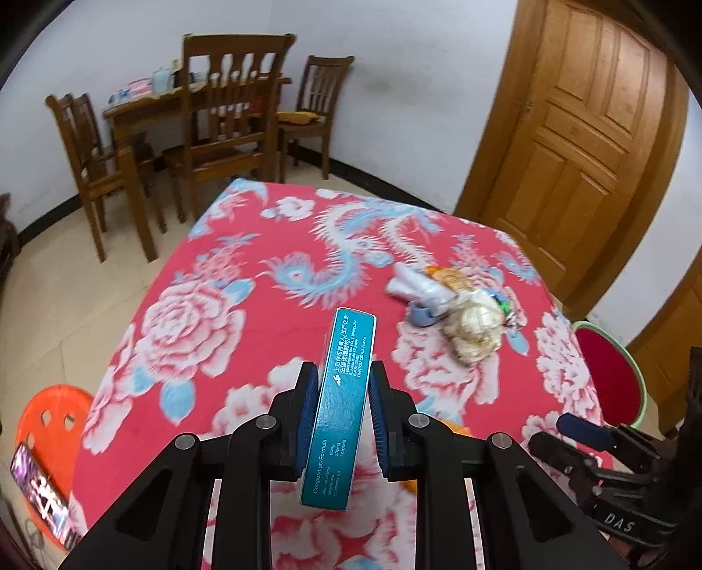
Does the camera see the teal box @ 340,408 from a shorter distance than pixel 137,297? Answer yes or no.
Yes.

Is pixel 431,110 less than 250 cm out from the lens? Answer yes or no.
Yes.

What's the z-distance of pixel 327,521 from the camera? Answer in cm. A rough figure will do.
14 cm.

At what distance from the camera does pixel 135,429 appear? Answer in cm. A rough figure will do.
15 cm.

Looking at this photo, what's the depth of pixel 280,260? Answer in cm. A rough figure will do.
30 cm.

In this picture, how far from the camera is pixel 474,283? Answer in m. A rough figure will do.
0.34 m.

